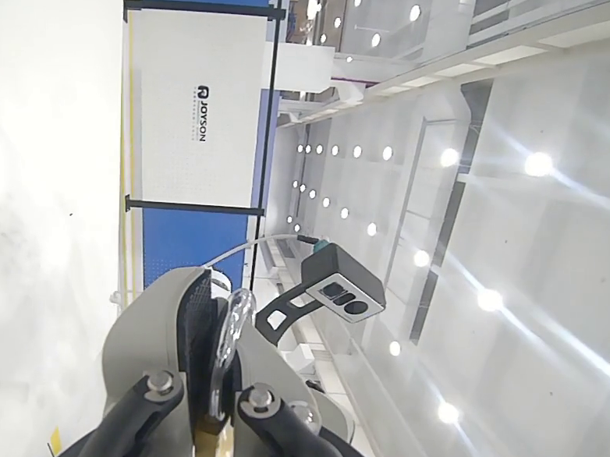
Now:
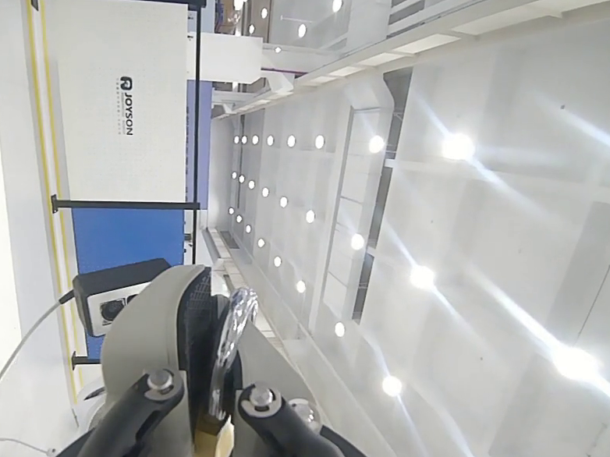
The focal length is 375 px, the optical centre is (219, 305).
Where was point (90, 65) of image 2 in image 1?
[170, 74]
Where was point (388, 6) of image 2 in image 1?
[469, 16]
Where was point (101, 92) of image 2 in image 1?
[178, 100]
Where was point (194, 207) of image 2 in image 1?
[258, 213]
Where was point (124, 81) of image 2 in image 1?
[201, 90]
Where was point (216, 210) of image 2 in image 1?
[274, 218]
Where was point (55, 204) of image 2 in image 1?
[128, 204]
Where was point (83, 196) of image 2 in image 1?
[154, 197]
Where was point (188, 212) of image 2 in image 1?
[251, 218]
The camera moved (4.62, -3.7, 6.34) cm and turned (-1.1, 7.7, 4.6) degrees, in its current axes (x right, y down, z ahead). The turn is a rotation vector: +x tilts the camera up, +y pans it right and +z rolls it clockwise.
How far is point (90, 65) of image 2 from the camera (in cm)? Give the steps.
Match in image 1: (170, 74)
Lens distortion: too large to triangulate
Depth by eye ≈ 257.3 cm
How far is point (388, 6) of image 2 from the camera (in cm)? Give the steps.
Match in image 1: (469, 16)
Lens distortion: too large to triangulate
Depth by eye ≈ 604.7 cm
